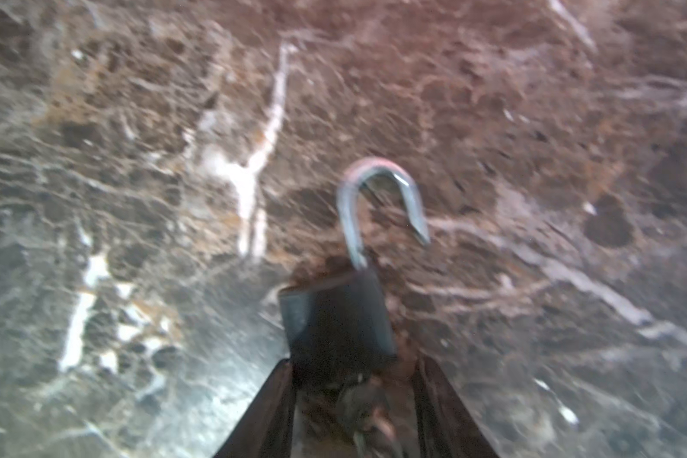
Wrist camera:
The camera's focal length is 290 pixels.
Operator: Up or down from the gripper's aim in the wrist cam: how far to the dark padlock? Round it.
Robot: Up: 2 cm
